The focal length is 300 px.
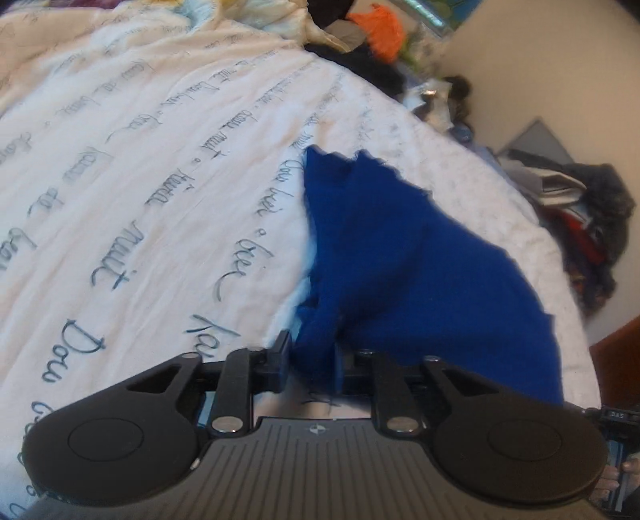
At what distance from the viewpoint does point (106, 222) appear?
138mm

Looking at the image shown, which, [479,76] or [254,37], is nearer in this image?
[254,37]

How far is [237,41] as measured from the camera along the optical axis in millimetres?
353

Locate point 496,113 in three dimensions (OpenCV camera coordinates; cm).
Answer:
(163.6, -141.2, 207.3)

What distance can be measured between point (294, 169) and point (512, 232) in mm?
528

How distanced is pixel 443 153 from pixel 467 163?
12.5cm

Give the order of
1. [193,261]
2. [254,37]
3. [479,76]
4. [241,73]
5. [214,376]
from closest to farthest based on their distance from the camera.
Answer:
1. [214,376]
2. [193,261]
3. [241,73]
4. [254,37]
5. [479,76]

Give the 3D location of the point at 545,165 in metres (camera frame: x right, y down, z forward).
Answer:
(1.495, -0.671, 1.429)

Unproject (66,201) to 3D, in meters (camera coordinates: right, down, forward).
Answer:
(-0.148, -0.040, 0.127)

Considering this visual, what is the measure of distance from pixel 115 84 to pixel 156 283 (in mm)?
217

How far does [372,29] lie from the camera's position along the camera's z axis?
1065 mm

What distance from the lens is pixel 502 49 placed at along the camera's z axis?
182.9 cm

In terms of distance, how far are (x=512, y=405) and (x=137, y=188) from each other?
0.695ft

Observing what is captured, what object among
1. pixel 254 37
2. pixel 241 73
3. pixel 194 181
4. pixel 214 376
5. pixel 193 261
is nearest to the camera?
pixel 214 376

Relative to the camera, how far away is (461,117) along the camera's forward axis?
0.943 metres

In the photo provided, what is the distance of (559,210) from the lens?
130.4cm

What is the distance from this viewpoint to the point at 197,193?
0.184 meters

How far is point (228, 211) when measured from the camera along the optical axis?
0.191 m

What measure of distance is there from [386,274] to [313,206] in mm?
82

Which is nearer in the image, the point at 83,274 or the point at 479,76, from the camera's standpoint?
the point at 83,274

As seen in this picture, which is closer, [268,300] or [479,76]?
[268,300]

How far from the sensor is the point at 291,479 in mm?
44

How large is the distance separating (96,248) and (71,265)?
1.8 cm
